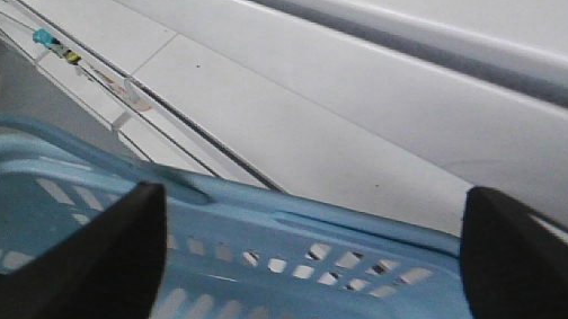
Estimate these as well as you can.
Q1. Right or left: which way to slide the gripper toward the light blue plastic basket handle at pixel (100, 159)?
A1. left

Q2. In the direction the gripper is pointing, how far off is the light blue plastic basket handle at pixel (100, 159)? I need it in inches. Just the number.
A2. 3

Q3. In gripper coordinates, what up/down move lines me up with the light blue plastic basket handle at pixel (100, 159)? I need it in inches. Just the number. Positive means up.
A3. -1

